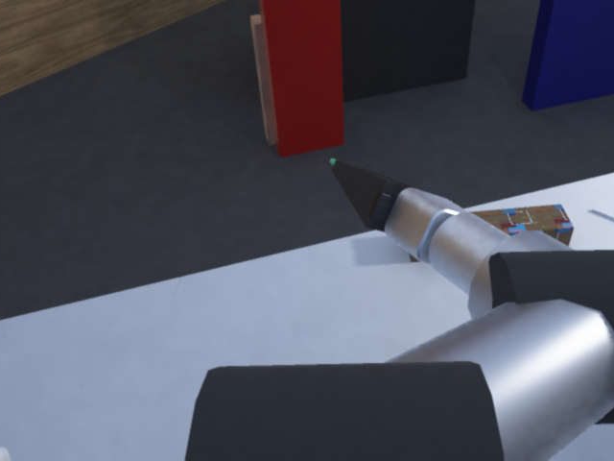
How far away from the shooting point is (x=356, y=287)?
0.764 metres

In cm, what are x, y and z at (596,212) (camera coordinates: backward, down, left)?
(-82.9, -2.4, -38.5)

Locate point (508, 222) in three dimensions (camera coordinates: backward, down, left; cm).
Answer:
(-77.7, -1.0, -25.0)

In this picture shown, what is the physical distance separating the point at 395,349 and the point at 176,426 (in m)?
0.241

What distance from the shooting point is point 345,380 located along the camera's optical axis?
0.257 meters

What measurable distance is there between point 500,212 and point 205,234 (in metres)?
1.149

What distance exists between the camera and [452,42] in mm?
2237

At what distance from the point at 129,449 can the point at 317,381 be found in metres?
0.439

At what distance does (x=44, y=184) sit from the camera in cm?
202.8

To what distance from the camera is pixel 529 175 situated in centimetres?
191.7

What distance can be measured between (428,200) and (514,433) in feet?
0.812

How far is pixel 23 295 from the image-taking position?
168.8 centimetres

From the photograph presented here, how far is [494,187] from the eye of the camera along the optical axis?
1884 mm

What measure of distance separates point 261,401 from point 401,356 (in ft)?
0.283

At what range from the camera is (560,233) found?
0.769 m

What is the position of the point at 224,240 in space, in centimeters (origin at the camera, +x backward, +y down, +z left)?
(-179.0, 2.8, 22.6)

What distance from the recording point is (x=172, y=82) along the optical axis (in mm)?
2456
